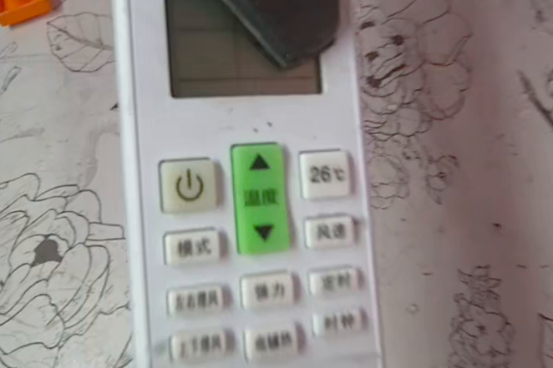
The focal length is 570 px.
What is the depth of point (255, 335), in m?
0.117
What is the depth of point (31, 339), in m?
0.272
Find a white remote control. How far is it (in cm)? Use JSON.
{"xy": [247, 271], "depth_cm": 11.9}
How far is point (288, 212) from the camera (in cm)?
12.2
